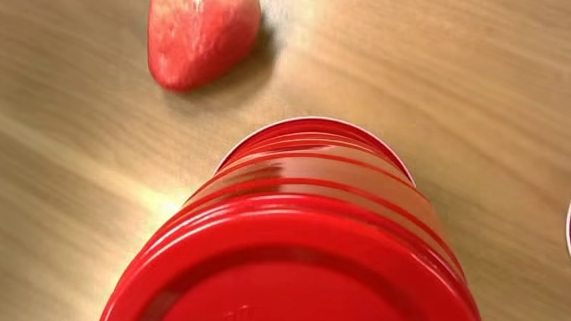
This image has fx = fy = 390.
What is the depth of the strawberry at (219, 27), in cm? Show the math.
Physical size ≈ 6.2 cm
Opposite edges: (148, 27), (260, 27)
Size in pixels = 260 - 148 = 112 px
Depth = focal length × physical size / size in pixels = 390 × 6.2 / 112 = 21.6 cm
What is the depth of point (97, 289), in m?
0.243
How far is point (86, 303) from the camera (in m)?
0.243
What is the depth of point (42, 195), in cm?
25.3
